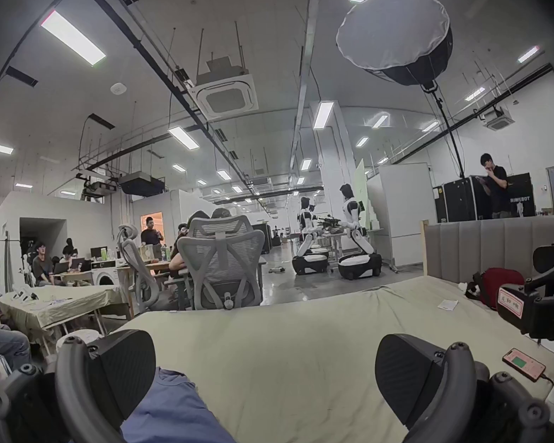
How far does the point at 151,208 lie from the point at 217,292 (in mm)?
6839

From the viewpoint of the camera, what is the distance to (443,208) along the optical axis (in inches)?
141.84

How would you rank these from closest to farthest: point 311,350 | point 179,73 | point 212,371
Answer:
point 212,371
point 311,350
point 179,73

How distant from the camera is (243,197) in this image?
7.92 meters

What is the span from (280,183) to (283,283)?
18.286 feet

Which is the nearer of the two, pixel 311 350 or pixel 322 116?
pixel 311 350

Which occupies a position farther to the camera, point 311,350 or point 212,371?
point 311,350

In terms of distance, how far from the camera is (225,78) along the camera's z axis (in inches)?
100.13

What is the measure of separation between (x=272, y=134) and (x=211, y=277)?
23.073ft

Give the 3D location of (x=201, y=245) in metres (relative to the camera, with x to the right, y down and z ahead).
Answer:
(-0.414, 0.128, 1.043)

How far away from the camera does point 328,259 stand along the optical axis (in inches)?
170.32

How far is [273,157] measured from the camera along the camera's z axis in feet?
26.77

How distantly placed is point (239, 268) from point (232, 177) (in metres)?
7.25

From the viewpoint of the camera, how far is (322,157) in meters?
6.23

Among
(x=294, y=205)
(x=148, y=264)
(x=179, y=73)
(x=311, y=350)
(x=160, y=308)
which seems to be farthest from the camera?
(x=294, y=205)

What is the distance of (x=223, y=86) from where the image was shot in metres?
2.62

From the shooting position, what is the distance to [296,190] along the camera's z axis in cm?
765.9

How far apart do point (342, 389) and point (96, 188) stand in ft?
26.03

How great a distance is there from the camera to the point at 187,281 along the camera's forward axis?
136.7 cm

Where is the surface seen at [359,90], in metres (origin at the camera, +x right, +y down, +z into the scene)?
(2.625, -4.163, 5.215)

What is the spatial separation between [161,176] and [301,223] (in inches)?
232.22

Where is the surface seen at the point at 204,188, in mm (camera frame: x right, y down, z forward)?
(-2954, -1391, 7889)
